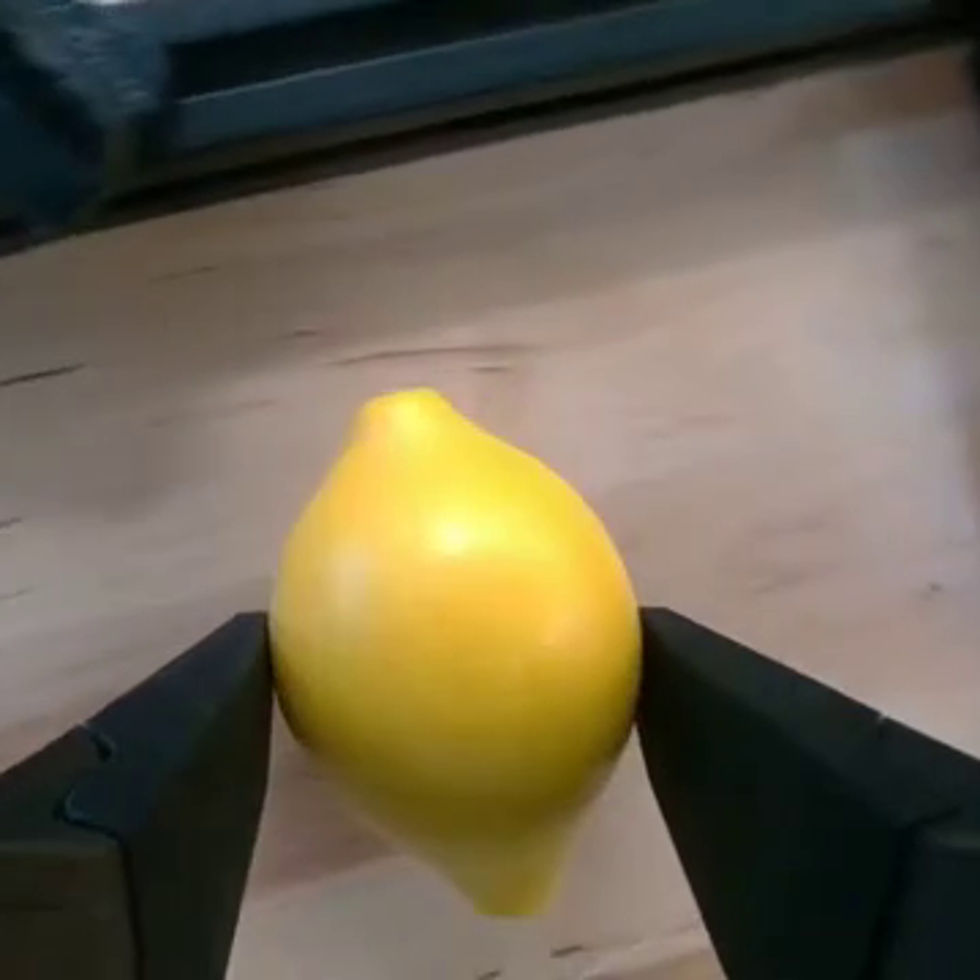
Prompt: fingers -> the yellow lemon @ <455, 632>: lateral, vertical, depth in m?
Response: Left 0.003 m; up 0.013 m; back 0.020 m

